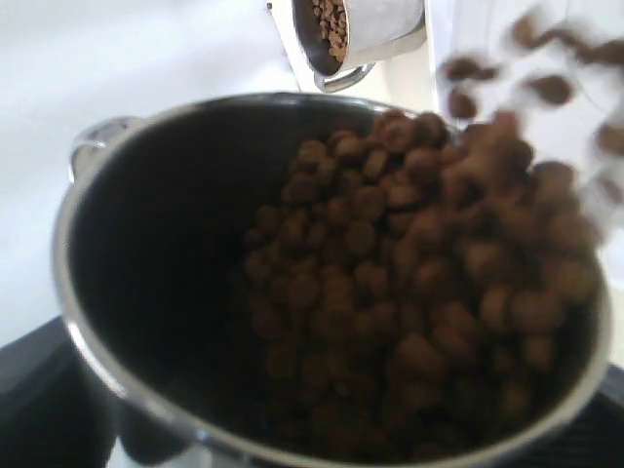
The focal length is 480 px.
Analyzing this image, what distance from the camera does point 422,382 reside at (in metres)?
0.075

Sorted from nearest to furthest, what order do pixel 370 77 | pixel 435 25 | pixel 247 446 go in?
pixel 247 446 → pixel 435 25 → pixel 370 77

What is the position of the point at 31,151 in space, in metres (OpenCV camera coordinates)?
(-0.277, -0.060, 0.483)

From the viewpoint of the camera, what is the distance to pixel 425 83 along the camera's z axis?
1.317 ft

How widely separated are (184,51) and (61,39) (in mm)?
121

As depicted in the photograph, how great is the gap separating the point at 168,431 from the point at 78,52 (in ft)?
1.739

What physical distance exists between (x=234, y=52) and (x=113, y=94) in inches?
5.58

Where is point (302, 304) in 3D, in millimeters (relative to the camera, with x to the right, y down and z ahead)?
(-1, 18, 94)

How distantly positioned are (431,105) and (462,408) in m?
0.360

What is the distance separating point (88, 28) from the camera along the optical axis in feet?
1.645

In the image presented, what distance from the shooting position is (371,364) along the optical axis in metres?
0.080

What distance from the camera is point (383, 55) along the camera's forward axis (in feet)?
1.152

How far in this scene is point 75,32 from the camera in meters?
0.497

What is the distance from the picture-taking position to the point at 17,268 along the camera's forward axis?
47.8 cm

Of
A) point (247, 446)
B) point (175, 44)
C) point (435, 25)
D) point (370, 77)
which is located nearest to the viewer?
point (247, 446)

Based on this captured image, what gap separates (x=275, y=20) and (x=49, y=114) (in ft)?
0.879

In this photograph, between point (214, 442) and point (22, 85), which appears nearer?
point (214, 442)

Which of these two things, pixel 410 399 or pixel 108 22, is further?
pixel 108 22

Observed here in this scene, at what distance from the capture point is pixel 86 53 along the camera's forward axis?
1.639ft

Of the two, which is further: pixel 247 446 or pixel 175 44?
pixel 175 44

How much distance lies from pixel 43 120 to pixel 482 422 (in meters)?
0.521

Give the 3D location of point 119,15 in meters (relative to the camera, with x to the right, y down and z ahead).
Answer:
(-0.201, -0.208, 0.513)

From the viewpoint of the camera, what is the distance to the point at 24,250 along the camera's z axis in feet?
1.577
